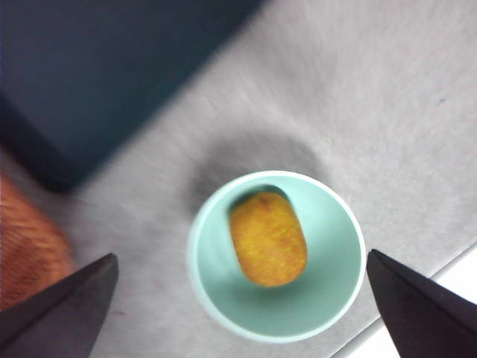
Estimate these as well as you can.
So how far away from us is the mint-teal bowl in this picture? Answer in cm. No need to be exact. Write numbers in words.
Twenty-six centimetres
gripper aperture needed for the orange-brown fruit? Answer in cm. No need to be exact. Write numbers in words.
Five centimetres
The orange-brown fruit is how far from the camera? Answer in cm. No need to be exact. Write numbers in words.
Twenty-five centimetres
Tell me the distance between the orange-brown fruit at (265, 229) and the mint-teal bowl at (291, 312). Answer in cm. No need to be exact. Write numbers in words.
Seven centimetres
